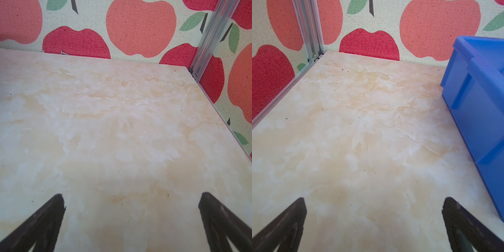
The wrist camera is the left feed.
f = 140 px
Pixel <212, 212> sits 81 millimeters from the camera.
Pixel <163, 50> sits 414 millimeters from the camera.
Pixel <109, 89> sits 293 millimeters from the camera.
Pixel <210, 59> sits 402 millimeters from the camera.
